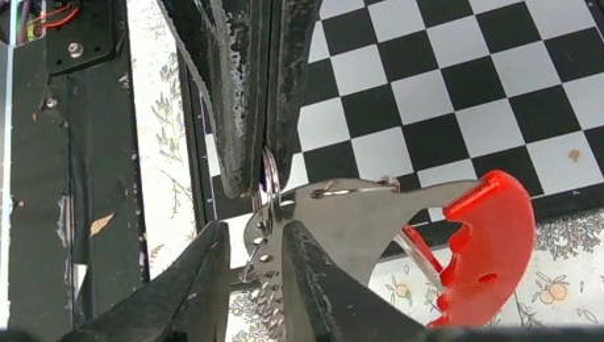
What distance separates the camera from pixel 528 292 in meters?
0.367

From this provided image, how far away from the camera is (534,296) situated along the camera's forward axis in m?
0.365

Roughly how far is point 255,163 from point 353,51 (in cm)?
31.0

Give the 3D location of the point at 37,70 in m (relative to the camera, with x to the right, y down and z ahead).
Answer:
(-0.253, -0.096, 0.521)

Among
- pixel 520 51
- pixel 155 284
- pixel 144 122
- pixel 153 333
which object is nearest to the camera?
pixel 153 333

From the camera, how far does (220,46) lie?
0.433ft

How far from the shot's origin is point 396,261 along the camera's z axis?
39.0 centimetres

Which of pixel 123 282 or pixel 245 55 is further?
pixel 123 282

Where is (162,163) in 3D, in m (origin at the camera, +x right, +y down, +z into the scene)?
(-0.115, -0.006, 0.457)

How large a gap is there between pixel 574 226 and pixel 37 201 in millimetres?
408

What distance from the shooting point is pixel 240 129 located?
136 millimetres

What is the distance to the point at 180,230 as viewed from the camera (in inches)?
17.01

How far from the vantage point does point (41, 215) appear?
0.461 metres

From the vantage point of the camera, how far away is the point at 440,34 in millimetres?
422

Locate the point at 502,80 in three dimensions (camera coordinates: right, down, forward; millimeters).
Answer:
(135, -62, 399)

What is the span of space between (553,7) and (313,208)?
13.29 inches

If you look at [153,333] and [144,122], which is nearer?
[153,333]

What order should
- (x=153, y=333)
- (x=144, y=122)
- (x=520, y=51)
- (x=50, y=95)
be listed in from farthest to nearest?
1. (x=50, y=95)
2. (x=144, y=122)
3. (x=520, y=51)
4. (x=153, y=333)

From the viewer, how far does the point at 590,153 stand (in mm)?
370

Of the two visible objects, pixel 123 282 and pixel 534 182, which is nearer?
pixel 534 182

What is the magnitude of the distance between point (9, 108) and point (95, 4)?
127 mm

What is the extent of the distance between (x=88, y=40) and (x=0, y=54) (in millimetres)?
105

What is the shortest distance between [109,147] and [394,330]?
434 millimetres
